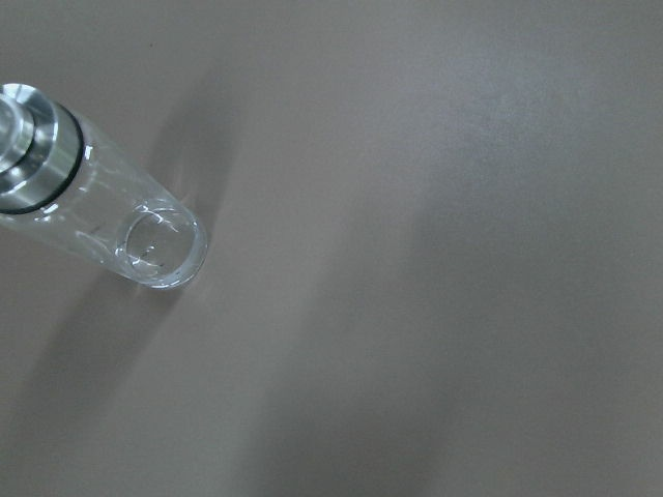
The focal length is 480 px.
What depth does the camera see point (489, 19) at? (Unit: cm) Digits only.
36.9

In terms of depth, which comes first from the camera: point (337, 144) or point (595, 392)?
point (595, 392)

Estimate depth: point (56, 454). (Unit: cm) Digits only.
32.5

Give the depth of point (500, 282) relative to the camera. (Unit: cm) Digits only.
32.3

